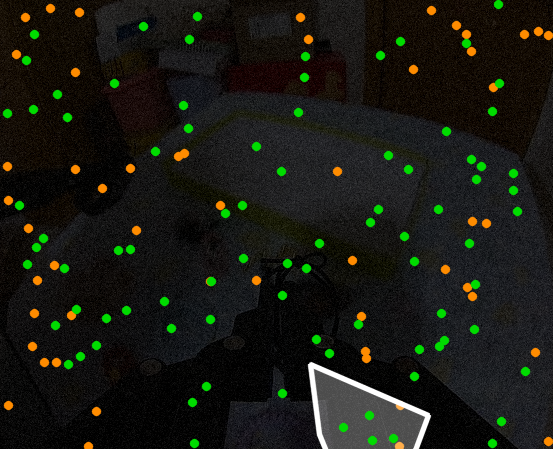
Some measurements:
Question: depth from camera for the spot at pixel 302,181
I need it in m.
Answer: 0.295 meters

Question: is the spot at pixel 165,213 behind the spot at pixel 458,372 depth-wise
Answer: Yes

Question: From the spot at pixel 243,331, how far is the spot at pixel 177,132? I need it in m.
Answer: 0.419 meters

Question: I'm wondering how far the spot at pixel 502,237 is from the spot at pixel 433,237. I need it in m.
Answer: 0.095 meters

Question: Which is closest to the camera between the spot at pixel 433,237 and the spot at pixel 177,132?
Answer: The spot at pixel 433,237

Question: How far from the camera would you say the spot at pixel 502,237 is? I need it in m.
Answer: 0.212 meters

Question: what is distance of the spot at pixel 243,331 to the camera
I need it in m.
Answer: 0.086 meters

